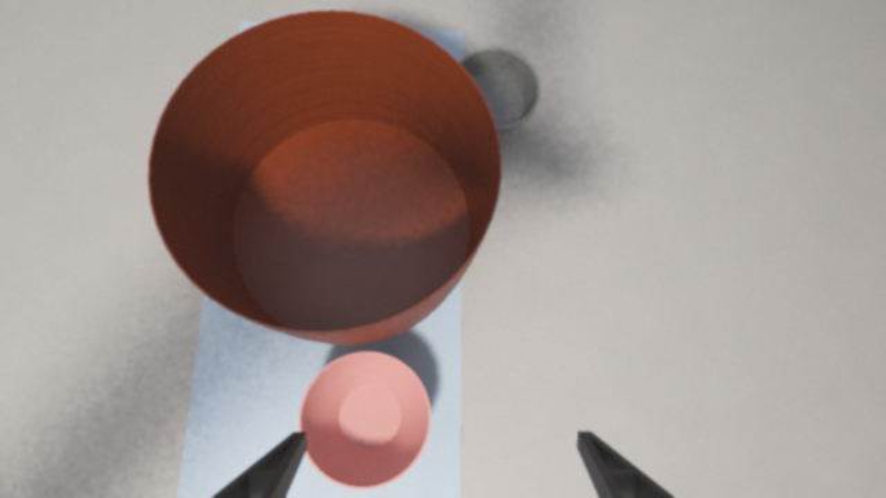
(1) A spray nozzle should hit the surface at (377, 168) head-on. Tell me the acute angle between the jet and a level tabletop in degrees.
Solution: 90
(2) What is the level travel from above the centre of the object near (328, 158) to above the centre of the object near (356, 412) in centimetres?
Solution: 15.6
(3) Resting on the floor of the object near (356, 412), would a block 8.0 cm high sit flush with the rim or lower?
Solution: nope
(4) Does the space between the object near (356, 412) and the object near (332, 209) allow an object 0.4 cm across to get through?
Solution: yep
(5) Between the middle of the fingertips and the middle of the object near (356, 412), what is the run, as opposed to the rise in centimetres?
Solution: 4.2
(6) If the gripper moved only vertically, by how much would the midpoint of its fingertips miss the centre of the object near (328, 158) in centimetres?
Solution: 16.3
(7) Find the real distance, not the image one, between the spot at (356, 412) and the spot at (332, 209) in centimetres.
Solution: 16.8
